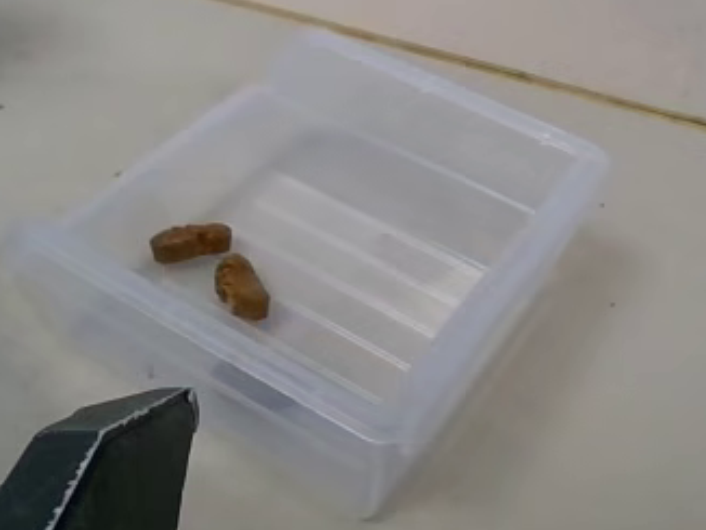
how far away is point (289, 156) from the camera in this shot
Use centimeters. Roughly 27 cm.
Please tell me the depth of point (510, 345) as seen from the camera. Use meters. The camera is 0.22 m from point (510, 345).
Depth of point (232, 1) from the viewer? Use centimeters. Estimated at 33 cm.
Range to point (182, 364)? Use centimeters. 21 cm from the camera.
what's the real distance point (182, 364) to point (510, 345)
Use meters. Just about 0.08 m.
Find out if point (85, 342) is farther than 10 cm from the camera Yep
